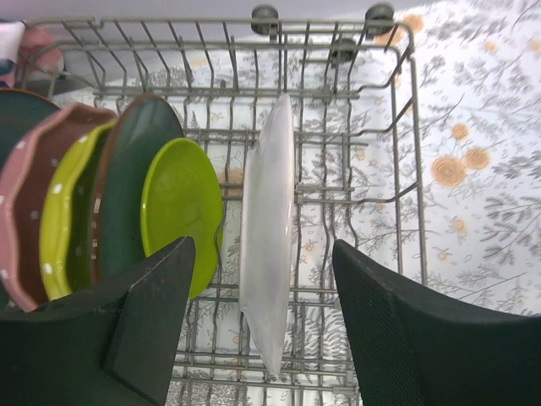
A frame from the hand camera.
(1) Camera-to-rack at column 406, row 127 range?
Solution: 41.2 cm
(2) Quick one: depth of pixel column 46, row 378?
Solution: 5.7 cm
(3) Pixel column 144, row 205 farther than pixel column 19, row 200 by?
Solution: 4.5 cm
(4) Report the depth value at pixel column 407, row 143.
Solution: 40.7 cm
(5) Could you tell me how far apart the rack at column 406, row 127 and pixel column 46, row 378 really are?
Solution: 43.5 cm
(6) Determine whether pixel column 95, row 130 is positioned at a distance of less than 10 cm from the camera.
Solution: no
